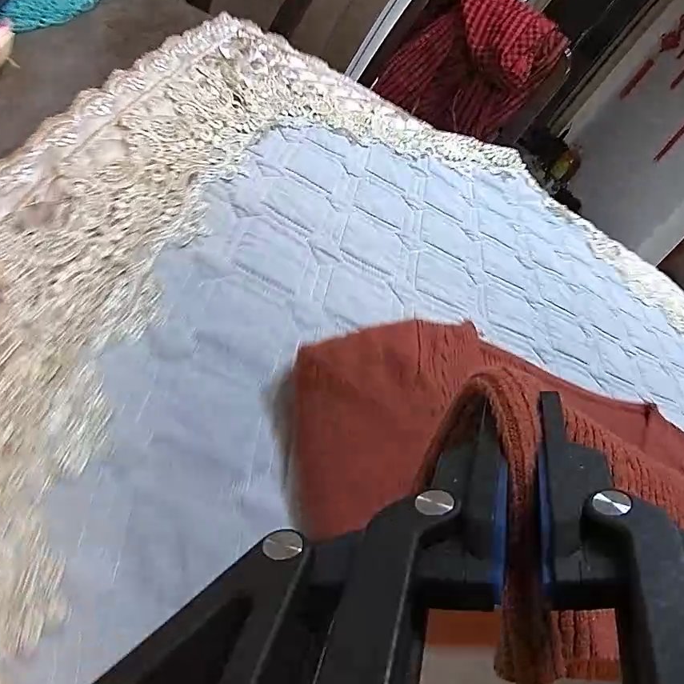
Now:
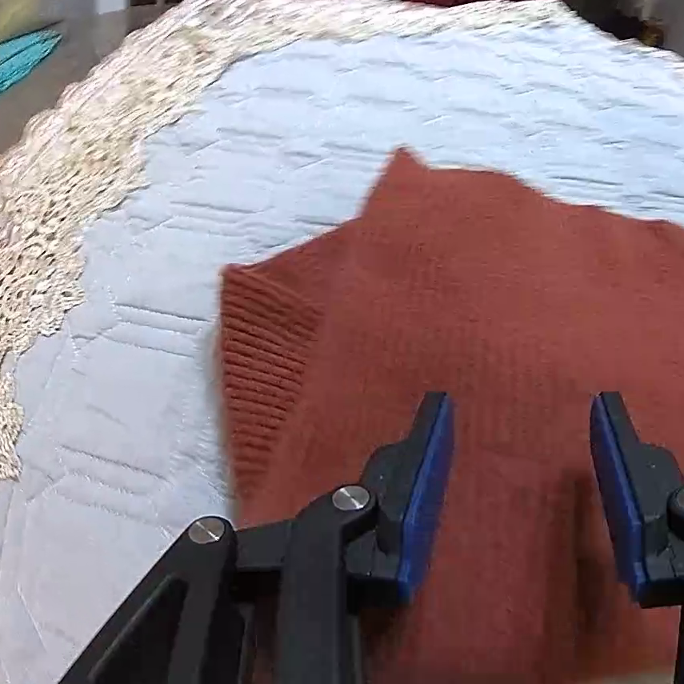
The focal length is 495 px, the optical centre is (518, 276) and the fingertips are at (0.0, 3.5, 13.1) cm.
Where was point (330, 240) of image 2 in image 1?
[360, 341]
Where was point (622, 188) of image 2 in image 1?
[533, 342]
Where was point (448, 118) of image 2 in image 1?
[423, 251]
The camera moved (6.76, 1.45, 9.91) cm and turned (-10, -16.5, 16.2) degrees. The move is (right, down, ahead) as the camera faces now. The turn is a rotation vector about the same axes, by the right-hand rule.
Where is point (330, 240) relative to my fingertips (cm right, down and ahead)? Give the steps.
Match in image 1: (360, 341)
Lens distortion: small
With the camera's turn undone = (360, 341) rotated by (10, 16.5, -16.2) degrees = (518, 273)
Shift in x = 518 − 330 = 188 px
Pixels from centre = 518 − 518 = 0 px
Depth = (focal length × move right − pixels from centre × move ahead) ÷ shift = (495 × 6.76 − 0 × 9.91) ÷ 188 = (3346.2 − 0) ÷ 188 = 3346.2 ÷ 188 = 17.8 cm
Right of the camera ≈ -7.2 cm
Down from the camera ≈ -1.4 cm
From the fingertips = (right, down, depth) − fingertips = (-7.2, -1.4, 17.8) − (0.0, 3.5, 13.1) = (-7.2, -4.9, 4.7) cm
Between the fingers? no
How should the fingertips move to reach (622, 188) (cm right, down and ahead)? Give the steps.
Match in image 1: (533, 342)
Lens distortion: small
With the camera's turn undone = (533, 342) rotated by (10, 16.5, -16.2) degrees = (685, 229)
Shift in x = 685 − 622 = 63 px
Pixels from centre = 685 − 518 = 167 px
Depth = (focal length × move right − pixels from centre × move ahead) ÷ shift = (495 × 6.76 − 167 × 9.91) ÷ 63 = (3346.2 − 1654.97) ÷ 63 = 1691.23 ÷ 63 = 26.8 cm
Right of the camera ≈ 5.8 cm
Down from the camera ≈ -4.9 cm
From the fingertips = (right, down, depth) − fingertips = (5.8, -4.9, 26.8) − (0.0, 3.5, 13.1) = (5.8, -8.4, 13.7) cm
Between the fingers? no
